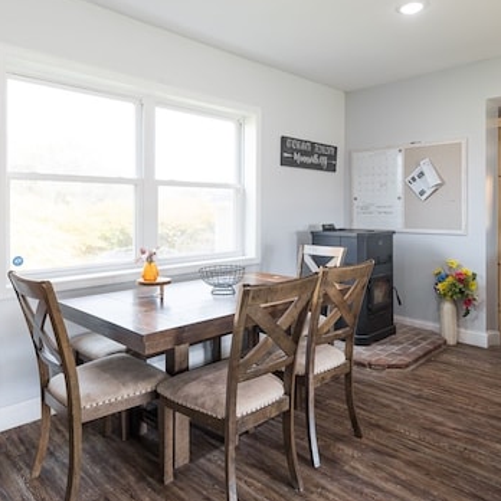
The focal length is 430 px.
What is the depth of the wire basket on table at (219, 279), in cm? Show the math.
Edge pixels: (199, 274), (245, 274)
Physical span ≈ 28.0 cm
Span in the image = 245 − 199 = 46 px
Depth = focal length × physical span / span in the image = 430 × 28.0 / 46 = 261.7 cm
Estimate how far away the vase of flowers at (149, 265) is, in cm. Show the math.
Edge pixels: (149, 249), (150, 283)
Physical span ≈ 20.0 cm
Span in the image = √((150 − 149)² + (283 − 249)²) = 34 px
Depth = focal length × physical span / span in the image = 430 × 20.0 / 34 = 252.9 cm
